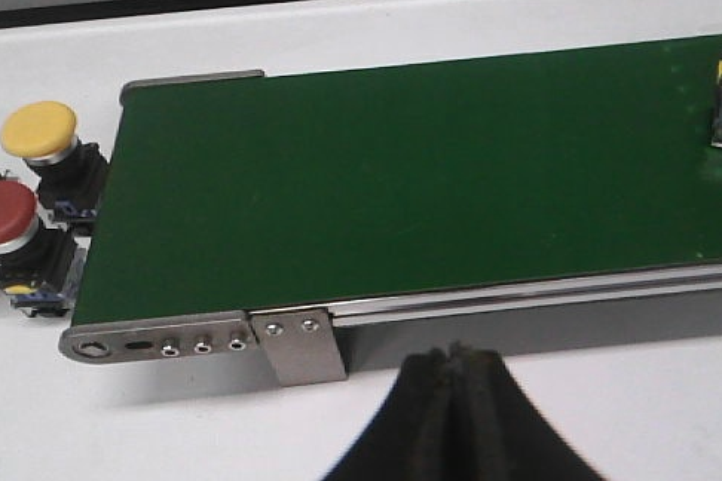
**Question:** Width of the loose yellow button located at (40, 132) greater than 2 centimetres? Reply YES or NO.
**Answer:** YES

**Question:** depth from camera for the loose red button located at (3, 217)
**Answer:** approx. 34.1 centimetres

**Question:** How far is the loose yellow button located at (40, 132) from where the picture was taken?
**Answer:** approx. 37.4 centimetres

